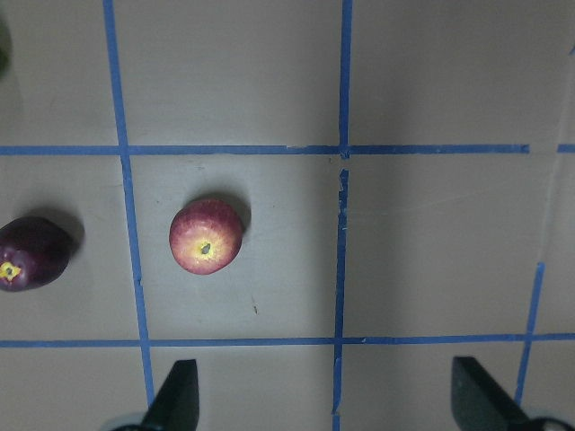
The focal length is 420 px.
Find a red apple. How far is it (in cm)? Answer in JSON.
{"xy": [207, 229], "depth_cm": 41.2}
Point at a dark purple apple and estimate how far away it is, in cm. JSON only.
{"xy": [34, 246], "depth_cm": 41.3}
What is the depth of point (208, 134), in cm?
44.8
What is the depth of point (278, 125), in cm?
44.7
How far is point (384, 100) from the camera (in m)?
0.44
